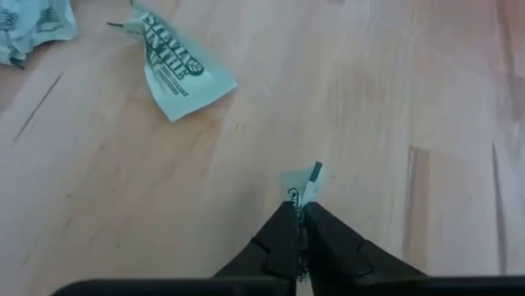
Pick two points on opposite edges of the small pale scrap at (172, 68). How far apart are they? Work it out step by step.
Real size ~ 5.2 cm
Endpoints: (128, 22), (207, 104)
Apparent size = sqrt((207 - 128)**2 + (104 - 22)**2) = 114 px
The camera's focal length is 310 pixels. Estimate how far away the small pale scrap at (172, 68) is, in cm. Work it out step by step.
Distance = focal length * real size / apparent size = 310 * 5.2 / 114 = 14.1 cm
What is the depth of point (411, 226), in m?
0.130
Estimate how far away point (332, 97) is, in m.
0.151
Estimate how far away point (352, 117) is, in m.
0.148
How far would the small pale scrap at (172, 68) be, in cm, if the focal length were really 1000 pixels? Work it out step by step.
Distance = focal length * real size / apparent size = 1000 * 5.2 / 114 = 45.6 cm
